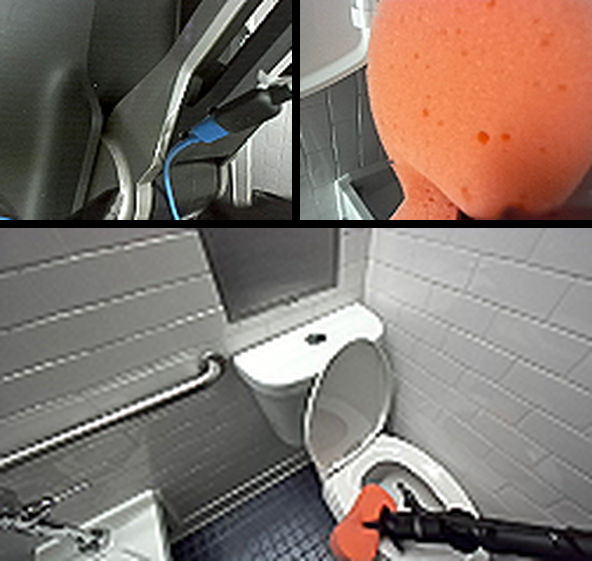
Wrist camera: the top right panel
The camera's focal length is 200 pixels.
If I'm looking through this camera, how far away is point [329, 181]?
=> Close to 69.6 centimeters.
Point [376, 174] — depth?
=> Somewhere near 79.4 centimeters.
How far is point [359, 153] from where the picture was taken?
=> The depth is 72.9 centimeters.
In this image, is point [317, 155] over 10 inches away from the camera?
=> yep
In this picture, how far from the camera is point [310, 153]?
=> 59.7 centimeters, roughly.
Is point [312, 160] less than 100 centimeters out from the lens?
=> yep
